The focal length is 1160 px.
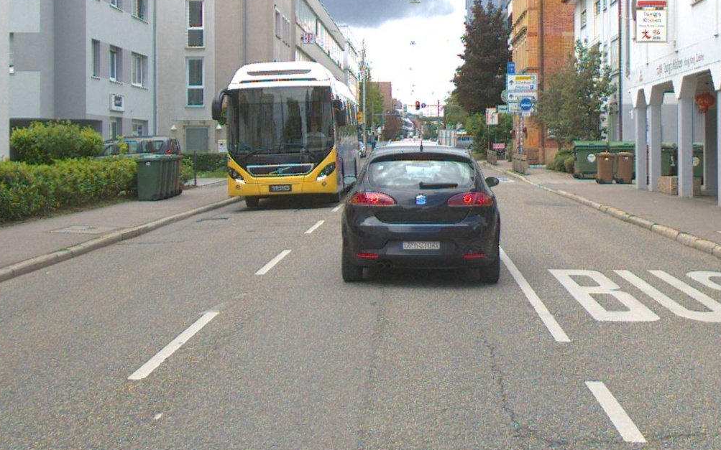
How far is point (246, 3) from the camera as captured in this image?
5680cm

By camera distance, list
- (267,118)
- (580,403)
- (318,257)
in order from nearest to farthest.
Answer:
(580,403) < (318,257) < (267,118)

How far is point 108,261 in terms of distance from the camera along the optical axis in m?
16.3

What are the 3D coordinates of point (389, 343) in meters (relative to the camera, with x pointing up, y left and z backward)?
(-0.85, -0.23, -8.91)

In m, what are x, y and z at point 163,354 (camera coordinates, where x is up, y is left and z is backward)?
(-0.91, 1.46, -8.91)

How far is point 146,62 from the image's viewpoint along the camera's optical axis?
51.2m

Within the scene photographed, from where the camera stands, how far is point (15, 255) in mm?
16066

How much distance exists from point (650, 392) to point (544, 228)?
1321 cm

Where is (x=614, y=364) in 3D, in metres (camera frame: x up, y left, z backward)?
(-0.94, -1.78, -8.14)

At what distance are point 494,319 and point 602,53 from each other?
126 feet

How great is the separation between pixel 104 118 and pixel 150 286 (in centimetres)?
3187

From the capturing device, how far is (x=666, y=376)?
25.3 ft

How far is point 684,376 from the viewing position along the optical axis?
7688 mm

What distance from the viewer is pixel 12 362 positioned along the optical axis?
884 cm

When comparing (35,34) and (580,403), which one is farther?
(35,34)

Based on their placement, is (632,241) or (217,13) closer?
(632,241)

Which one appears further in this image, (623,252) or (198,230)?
(198,230)

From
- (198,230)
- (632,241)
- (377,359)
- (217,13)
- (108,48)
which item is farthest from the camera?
(217,13)

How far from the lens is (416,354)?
846cm

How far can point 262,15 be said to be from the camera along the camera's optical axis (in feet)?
187

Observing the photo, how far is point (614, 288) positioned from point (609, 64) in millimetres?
35346

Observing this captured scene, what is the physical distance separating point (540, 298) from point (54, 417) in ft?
18.9

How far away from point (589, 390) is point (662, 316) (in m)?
3.28
